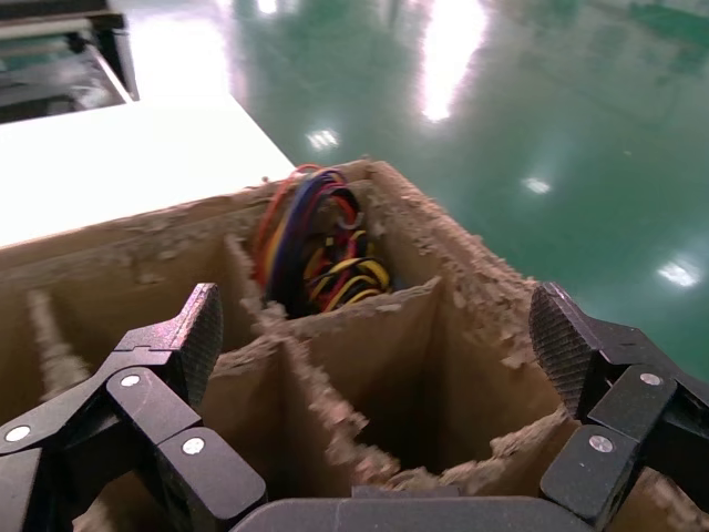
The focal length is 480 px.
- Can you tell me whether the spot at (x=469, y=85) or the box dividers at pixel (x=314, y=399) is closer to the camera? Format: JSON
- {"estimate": "box dividers at pixel (x=314, y=399)"}
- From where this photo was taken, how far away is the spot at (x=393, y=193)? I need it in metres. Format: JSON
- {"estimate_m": 0.286}
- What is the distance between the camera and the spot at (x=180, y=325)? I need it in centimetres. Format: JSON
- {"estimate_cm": 12.1}
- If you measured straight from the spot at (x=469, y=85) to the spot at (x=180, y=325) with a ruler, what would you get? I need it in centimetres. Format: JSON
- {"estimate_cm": 275.2}
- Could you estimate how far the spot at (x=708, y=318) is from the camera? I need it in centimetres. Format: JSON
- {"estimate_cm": 153.1}
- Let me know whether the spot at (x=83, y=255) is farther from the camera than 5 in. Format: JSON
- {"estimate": true}
